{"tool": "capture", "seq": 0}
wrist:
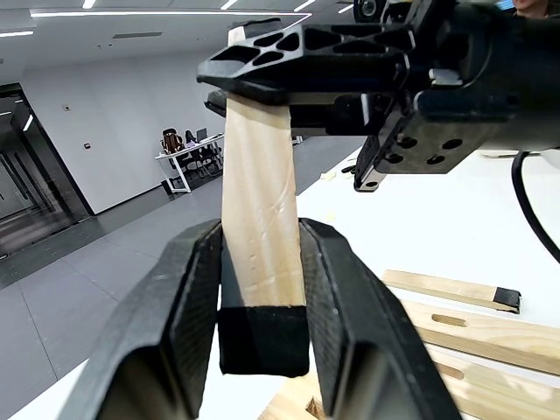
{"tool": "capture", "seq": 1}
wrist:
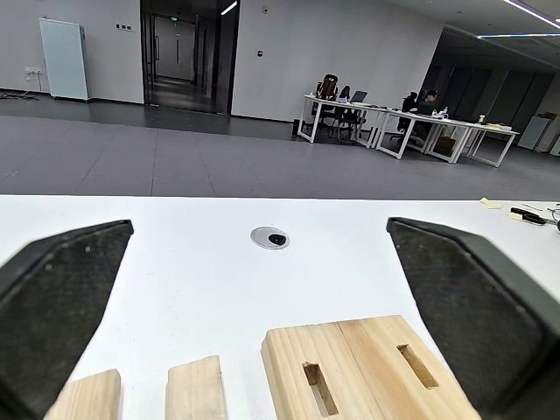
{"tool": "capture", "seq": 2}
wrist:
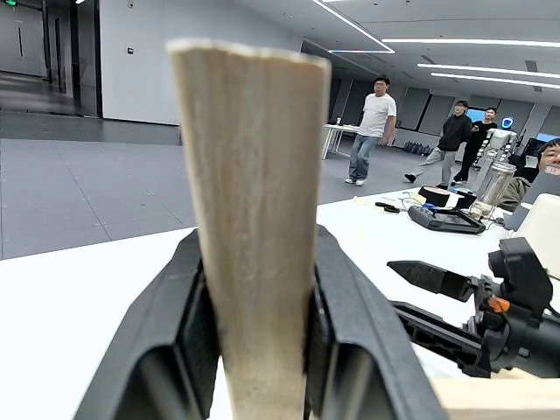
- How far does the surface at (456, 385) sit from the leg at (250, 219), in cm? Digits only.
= 19.2
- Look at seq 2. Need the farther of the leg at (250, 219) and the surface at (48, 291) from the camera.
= surface at (48, 291)
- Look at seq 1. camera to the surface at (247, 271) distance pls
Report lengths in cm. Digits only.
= 33.5
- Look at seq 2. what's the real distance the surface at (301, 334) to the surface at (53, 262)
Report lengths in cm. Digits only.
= 39.8
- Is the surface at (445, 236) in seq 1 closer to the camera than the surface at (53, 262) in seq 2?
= Yes
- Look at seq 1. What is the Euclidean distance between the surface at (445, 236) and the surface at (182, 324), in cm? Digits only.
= 24.2
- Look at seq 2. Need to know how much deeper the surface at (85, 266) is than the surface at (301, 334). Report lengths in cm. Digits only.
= 27.7
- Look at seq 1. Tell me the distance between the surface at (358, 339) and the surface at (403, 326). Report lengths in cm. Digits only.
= 5.8
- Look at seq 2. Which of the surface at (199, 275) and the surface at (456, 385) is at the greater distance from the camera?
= surface at (456, 385)
